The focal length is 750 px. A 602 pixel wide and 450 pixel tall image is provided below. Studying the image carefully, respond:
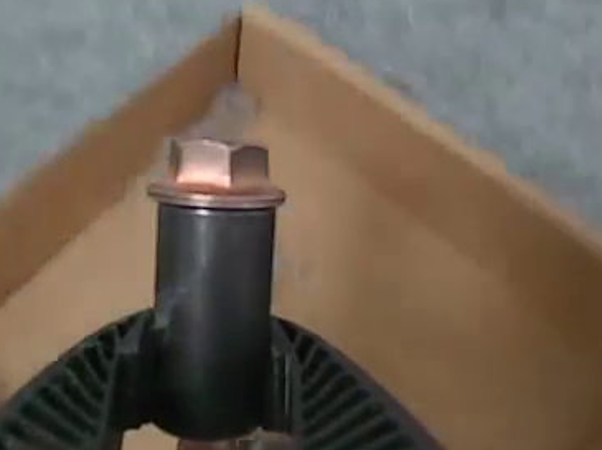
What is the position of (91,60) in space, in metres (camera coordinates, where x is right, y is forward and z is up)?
(-0.096, 0.332, 0.076)

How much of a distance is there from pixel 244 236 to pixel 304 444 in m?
0.032

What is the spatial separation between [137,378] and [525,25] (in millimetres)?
312

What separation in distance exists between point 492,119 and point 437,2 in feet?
0.238

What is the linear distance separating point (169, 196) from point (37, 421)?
0.037 m

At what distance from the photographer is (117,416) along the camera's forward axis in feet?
0.344

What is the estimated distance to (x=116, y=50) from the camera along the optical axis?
0.337 metres

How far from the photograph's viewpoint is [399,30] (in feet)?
1.183

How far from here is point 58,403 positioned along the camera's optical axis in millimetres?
99

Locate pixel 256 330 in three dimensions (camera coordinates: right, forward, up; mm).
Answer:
(-7, 119, -17)

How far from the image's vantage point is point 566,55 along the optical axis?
1.185 ft

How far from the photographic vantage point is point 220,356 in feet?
0.380

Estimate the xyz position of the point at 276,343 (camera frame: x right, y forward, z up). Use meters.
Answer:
(-0.004, 0.121, -0.019)

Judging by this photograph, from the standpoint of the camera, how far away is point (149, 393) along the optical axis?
0.392ft

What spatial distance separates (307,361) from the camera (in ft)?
0.371

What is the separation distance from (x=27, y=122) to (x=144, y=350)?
228mm

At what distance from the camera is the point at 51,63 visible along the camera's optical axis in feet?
1.077
